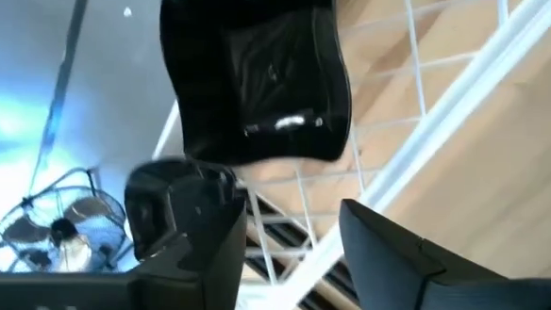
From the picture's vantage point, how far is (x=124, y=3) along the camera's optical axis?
1414 mm

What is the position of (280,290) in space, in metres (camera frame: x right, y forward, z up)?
(0.003, 0.201, -0.090)

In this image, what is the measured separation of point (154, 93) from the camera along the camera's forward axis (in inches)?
58.11

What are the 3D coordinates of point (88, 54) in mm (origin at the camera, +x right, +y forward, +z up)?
(-971, 1569, 524)

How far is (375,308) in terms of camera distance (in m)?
0.08

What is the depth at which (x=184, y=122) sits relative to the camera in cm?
15.9

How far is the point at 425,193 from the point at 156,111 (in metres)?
1.43

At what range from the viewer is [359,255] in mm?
87

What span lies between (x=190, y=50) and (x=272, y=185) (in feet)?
0.73

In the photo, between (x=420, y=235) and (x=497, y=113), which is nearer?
(x=497, y=113)

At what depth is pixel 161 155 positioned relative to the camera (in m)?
0.20

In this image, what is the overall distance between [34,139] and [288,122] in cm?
236.0

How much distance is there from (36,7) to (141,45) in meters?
0.74

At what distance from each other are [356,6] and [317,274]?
0.24 meters

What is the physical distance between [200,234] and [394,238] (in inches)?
1.87

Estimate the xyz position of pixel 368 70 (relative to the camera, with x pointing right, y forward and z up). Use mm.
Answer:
(88, 292, 80)

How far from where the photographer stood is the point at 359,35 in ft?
0.94

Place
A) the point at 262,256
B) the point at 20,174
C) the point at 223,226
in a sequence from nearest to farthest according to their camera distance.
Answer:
1. the point at 223,226
2. the point at 262,256
3. the point at 20,174

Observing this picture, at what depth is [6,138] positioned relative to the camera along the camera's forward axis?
6.623ft

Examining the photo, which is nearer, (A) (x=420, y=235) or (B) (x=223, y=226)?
(B) (x=223, y=226)

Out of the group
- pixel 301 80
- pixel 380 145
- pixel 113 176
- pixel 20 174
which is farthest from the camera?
pixel 20 174

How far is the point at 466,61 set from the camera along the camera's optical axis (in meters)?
0.26
